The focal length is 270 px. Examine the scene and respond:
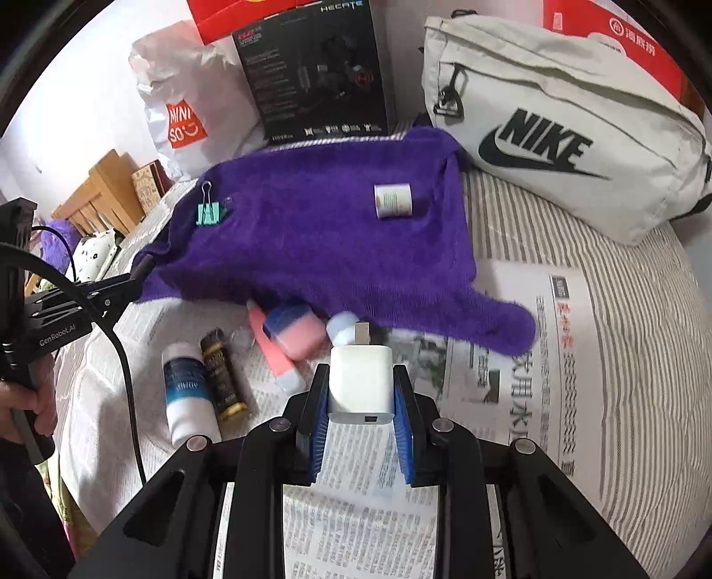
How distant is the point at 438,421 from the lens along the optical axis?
7.6cm

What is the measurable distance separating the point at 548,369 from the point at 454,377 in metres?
0.066

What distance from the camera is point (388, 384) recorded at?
4.05 inches

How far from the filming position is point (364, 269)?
211 mm

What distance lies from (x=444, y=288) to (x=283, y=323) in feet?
0.337

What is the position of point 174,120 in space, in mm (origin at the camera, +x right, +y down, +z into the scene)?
(-302, -295, 289)

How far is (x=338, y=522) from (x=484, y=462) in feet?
0.347

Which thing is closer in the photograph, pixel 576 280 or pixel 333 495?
pixel 333 495

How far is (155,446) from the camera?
15.0 centimetres

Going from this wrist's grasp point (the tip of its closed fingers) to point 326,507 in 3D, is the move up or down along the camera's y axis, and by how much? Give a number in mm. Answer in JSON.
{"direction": "down", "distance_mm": 79}

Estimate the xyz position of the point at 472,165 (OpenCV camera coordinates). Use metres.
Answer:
(0.130, -0.161, 0.273)

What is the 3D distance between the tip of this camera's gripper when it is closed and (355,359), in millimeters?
26

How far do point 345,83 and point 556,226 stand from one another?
32.5cm

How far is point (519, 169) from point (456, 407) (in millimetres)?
240

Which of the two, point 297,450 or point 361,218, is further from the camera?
point 361,218

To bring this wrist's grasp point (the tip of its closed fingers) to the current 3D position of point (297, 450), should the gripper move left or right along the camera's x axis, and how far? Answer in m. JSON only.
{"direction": "left", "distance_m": 0.019}

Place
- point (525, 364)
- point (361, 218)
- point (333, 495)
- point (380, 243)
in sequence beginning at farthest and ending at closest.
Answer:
1. point (361, 218)
2. point (380, 243)
3. point (525, 364)
4. point (333, 495)

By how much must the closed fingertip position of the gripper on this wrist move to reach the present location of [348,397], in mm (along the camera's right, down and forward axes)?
(-6, -1, -29)

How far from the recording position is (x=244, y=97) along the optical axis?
0.320 metres

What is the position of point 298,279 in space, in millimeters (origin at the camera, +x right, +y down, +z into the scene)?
(-40, -16, 174)

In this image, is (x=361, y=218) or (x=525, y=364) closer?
(x=525, y=364)

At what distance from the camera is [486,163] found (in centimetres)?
25.0

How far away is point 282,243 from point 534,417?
0.806 feet

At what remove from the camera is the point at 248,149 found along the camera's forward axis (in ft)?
1.296

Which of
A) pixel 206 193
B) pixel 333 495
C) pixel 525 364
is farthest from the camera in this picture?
pixel 206 193

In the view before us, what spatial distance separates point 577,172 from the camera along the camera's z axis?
0.177 m

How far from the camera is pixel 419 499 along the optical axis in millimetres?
119
